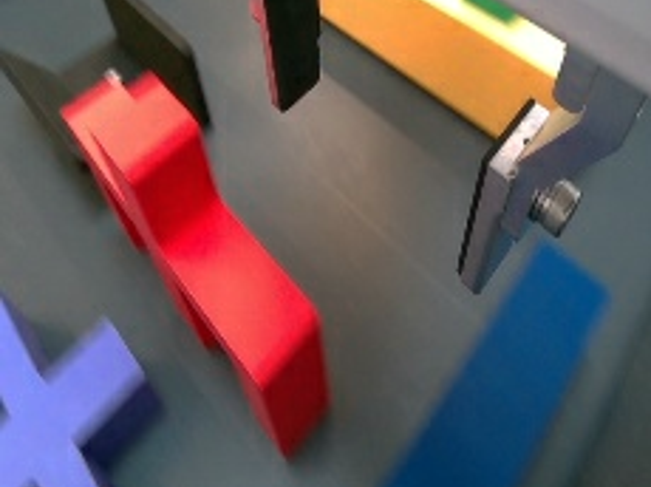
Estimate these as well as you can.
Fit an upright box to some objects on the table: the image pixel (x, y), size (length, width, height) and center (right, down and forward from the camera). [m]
- red plastic block: [142, 148]; [0.160, 0.033, 0.100]; [-0.066, -0.001, 0.210] m

